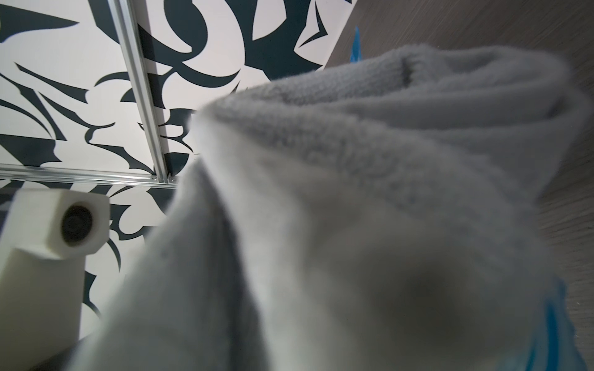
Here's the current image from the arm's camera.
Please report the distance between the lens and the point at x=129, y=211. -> The range from the camera to the point at x=129, y=211 is 28.3 in.
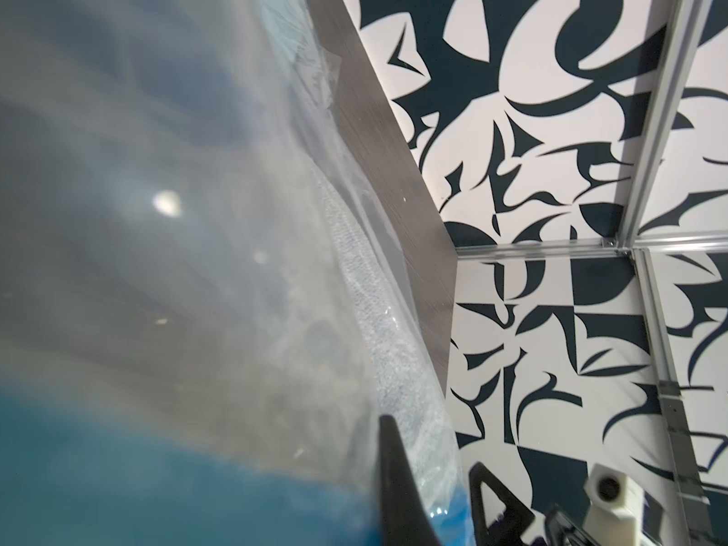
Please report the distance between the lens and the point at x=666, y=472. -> The range from the camera to the point at x=666, y=472 is 22.9 in.
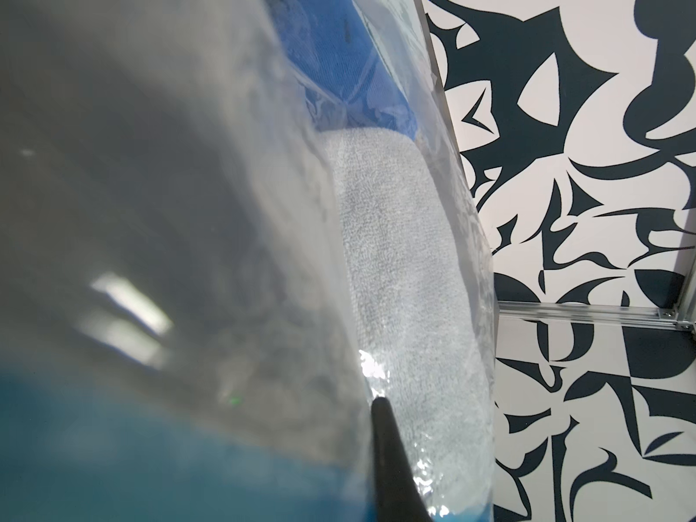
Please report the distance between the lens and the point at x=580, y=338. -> The range from the camera to the point at x=580, y=338 is 30.3 in.
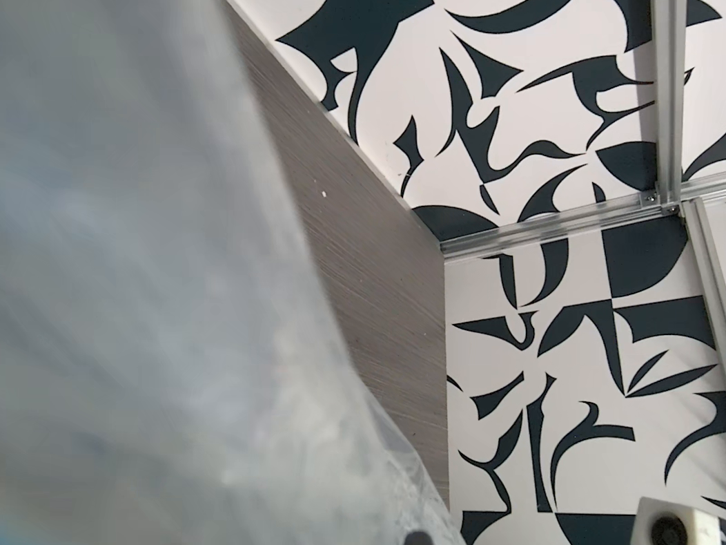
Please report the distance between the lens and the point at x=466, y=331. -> The range from the camera to the point at x=466, y=331 is 35.9 in.
